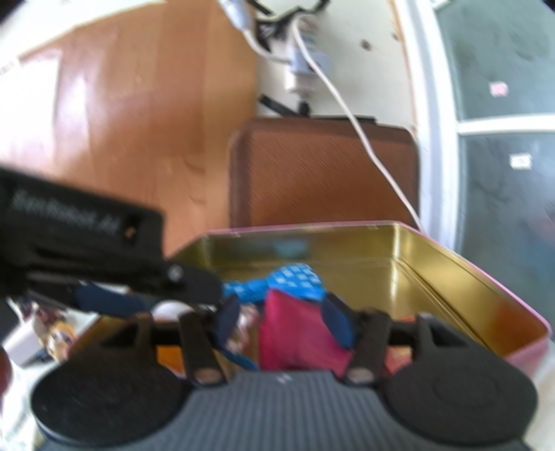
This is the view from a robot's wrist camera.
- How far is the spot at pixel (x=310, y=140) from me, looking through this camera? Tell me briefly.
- Roughly 40.7 centimeters.
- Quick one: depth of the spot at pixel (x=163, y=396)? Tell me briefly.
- About 4.5 centimeters.
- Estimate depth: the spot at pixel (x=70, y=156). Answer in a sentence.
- The spot at pixel (x=70, y=156) sits about 33.7 centimeters away.
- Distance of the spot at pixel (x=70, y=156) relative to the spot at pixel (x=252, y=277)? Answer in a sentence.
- My estimate is 41.0 centimeters.
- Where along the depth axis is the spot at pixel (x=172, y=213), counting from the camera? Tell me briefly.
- 42.0 centimeters.
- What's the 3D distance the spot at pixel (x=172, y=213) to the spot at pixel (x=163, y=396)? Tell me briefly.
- Close to 41.8 centimeters.
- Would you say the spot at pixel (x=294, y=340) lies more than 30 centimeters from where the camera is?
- no
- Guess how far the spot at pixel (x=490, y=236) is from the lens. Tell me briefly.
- About 33.1 centimeters from the camera.
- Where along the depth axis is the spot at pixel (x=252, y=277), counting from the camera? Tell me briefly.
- Looks like 37.2 centimeters.
